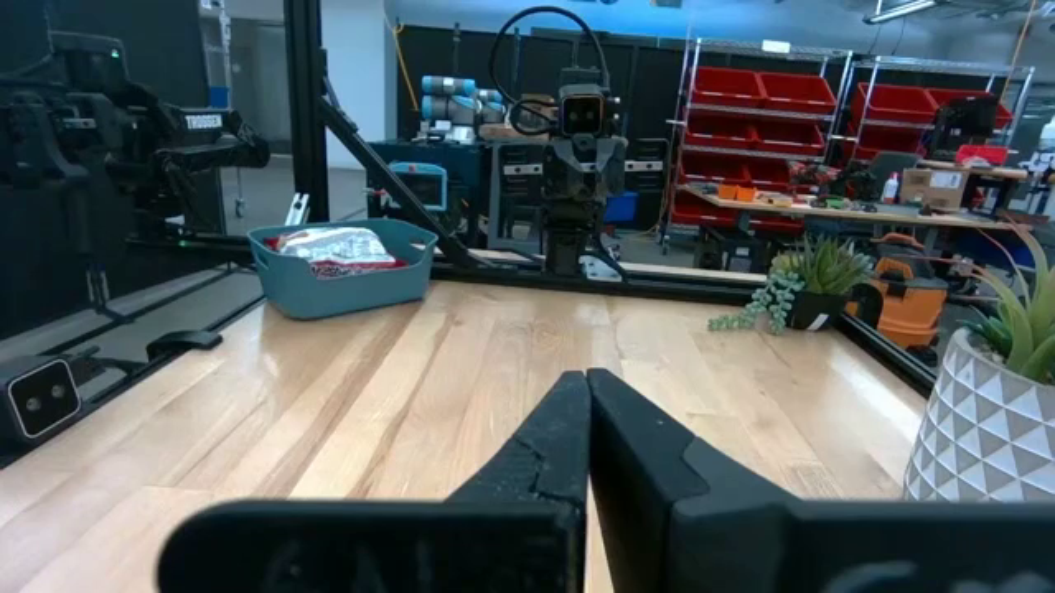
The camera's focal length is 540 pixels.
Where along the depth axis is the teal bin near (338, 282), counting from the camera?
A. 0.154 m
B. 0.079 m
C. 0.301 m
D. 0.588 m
D
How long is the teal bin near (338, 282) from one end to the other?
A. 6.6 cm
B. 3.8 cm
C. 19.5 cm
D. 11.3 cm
C
